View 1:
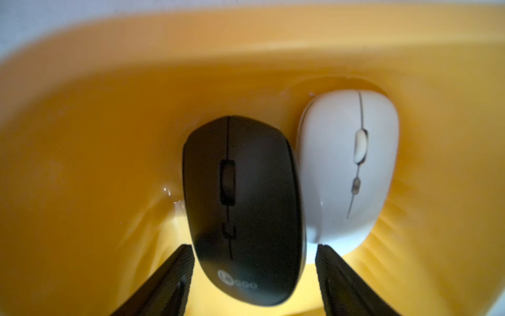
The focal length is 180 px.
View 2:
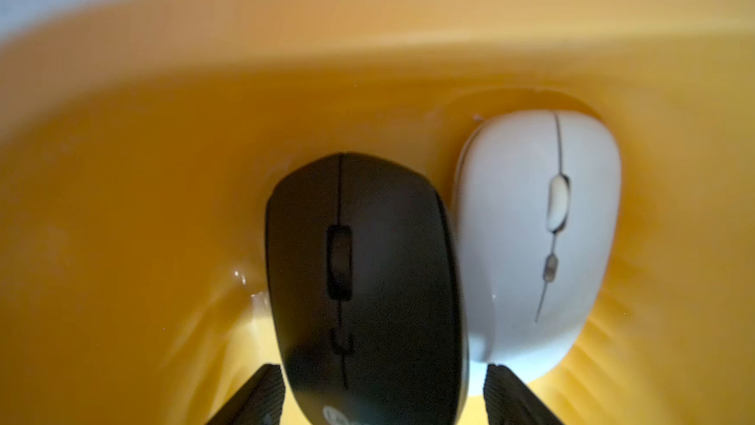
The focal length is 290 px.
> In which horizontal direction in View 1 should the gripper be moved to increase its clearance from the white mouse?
Left
